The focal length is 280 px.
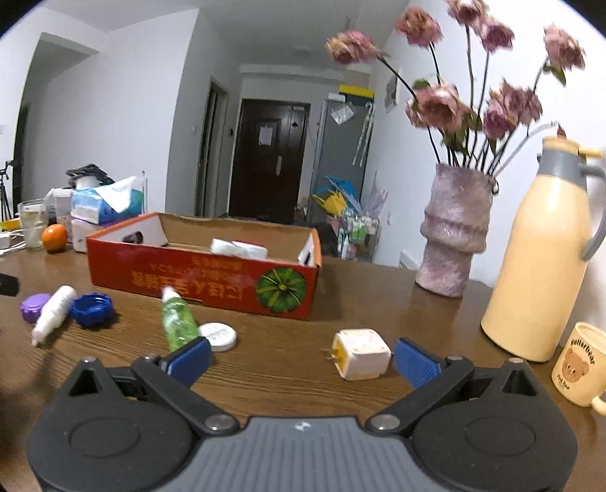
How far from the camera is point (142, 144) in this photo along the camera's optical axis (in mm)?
2325

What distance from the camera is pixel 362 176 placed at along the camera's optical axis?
9.549 ft

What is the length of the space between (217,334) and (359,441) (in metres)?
0.243

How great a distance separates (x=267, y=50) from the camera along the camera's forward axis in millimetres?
3107

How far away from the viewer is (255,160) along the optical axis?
4.501 m

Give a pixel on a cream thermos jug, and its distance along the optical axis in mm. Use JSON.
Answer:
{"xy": [545, 261], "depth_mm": 265}

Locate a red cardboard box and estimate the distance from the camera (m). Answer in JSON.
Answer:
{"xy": [212, 281], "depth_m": 0.325}

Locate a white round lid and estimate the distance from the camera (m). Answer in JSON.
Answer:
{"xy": [217, 335], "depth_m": 0.269}

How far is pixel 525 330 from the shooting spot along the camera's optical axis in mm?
289

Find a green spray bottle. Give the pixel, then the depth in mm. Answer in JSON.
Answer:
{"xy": [174, 317], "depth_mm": 248}

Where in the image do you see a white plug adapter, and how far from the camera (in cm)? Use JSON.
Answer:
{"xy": [360, 354], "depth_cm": 23.7}

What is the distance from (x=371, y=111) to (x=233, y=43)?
7.315 ft

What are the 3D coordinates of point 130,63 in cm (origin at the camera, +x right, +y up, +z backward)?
(-189.8, 230.1, -197.9)

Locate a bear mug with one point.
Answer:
[578,367]

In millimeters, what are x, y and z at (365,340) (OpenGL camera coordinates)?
(57, -64, -256)

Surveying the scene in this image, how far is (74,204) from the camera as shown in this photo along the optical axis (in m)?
0.414

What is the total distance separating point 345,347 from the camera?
247 mm

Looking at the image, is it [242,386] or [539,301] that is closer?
[242,386]

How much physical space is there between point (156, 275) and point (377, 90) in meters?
3.105

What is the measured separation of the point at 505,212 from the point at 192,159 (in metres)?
3.269

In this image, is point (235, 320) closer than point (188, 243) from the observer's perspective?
Yes

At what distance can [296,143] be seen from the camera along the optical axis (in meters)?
4.407
